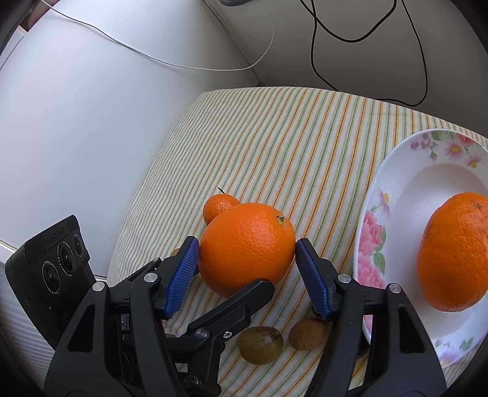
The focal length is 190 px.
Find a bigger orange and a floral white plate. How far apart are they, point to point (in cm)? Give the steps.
Bigger orange: pixel (248, 243), depth ≈ 9.9 cm
Floral white plate: pixel (380, 250), depth ≈ 9.0 cm
Gap across the image ≈ 8.2 cm
Depth gap = 9.9 - 9.0 = 0.9 cm
Distance = √(gap across the image² + depth gap²) = √(8.2² + 0.9²) = 8.2 cm
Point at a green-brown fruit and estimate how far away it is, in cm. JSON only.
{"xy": [260, 345], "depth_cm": 9.5}
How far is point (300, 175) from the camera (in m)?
0.160
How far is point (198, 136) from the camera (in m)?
0.261
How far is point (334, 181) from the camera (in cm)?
14.3
